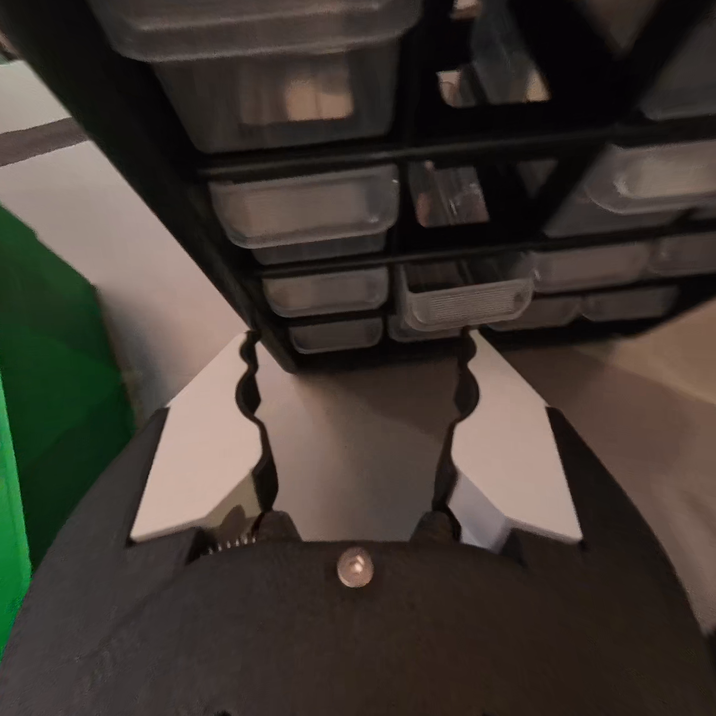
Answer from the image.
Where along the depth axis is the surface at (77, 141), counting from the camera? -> about 31.8 centimetres
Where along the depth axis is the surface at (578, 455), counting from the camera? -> about 7.2 centimetres
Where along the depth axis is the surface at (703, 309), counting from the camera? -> about 24.0 centimetres
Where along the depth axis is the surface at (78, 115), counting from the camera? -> about 6.0 centimetres
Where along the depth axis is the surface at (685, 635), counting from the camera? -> about 4.5 centimetres
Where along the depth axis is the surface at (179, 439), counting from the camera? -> about 7.6 centimetres
